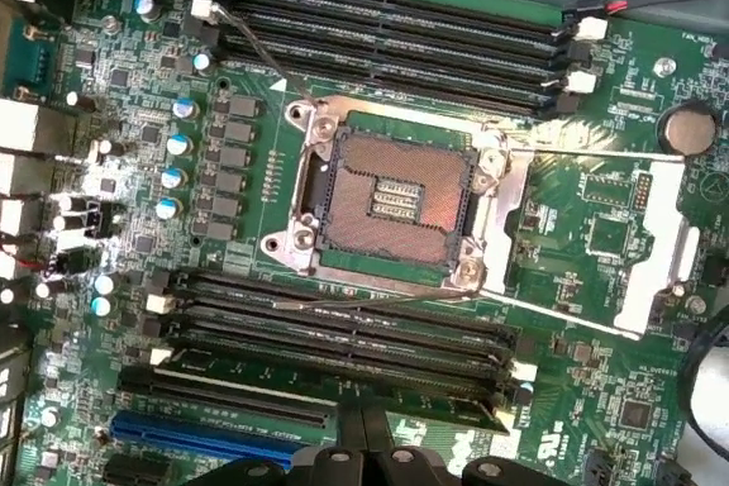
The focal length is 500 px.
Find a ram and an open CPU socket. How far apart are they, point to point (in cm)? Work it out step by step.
Ram: pixel (439, 400), depth: about 20.6 cm
Open CPU socket: pixel (392, 194), depth: about 21.0 cm
Gap in the image plane: about 8.8 cm
Depth gap = 21.0 - 20.6 = 0.4 cm
Distance = sqrt(gap in the image plane^2 + depth gap^2) = sqrt(8.8^2 + 0.4^2) = 8.8 cm
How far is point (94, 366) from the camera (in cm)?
21.6
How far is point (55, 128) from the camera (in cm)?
19.3
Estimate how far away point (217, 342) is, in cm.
21.2
